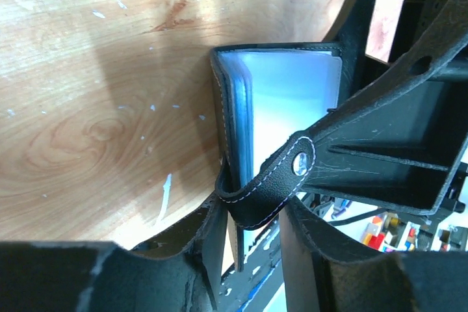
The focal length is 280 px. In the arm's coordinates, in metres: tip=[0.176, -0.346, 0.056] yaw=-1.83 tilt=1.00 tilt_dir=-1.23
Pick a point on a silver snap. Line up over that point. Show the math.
Silver snap: at (300, 164)
Where the gripper would land: (192, 167)
Offset right in the picture ≈ -0.005 m (as if seen from straight overhead; perspective puts the point's pixel right of the landing spot)
Offset up in the picture ≈ 0.026 m
Picture right, in the arm's axes = (cos(yaw), sin(yaw)) = (cos(-1.83), sin(-1.83)) = (-0.256, -0.967)
Picture up, in the arm's axes = (-sin(yaw), cos(yaw)) = (0.967, -0.256)
Move = offset right · picture right + offset up · picture up = -0.005 · (-0.256, -0.967) + 0.026 · (0.967, -0.256) = (0.026, -0.002) m
Goal = tip + move = (0.176, -0.346) + (0.026, -0.002) = (0.202, -0.348) m
Distance to move = √(0.026² + (-0.002)²) = 0.026 m
Already lined up (within 0.02 m)? 0.026 ≥ 0.02, so no
